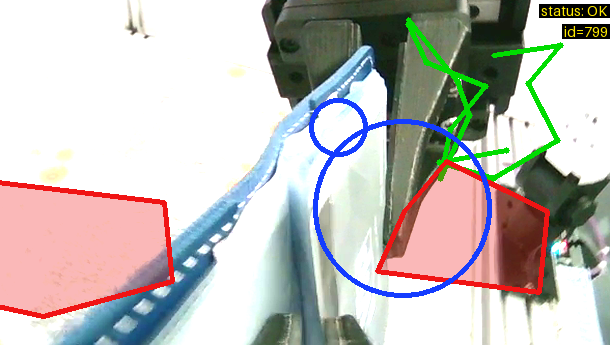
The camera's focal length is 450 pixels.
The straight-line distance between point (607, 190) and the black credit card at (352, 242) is 786mm.
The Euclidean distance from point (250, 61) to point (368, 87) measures 825mm.
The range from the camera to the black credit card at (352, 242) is 107mm.
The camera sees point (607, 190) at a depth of 727mm.
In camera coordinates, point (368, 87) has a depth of 128mm.
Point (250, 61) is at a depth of 917mm.
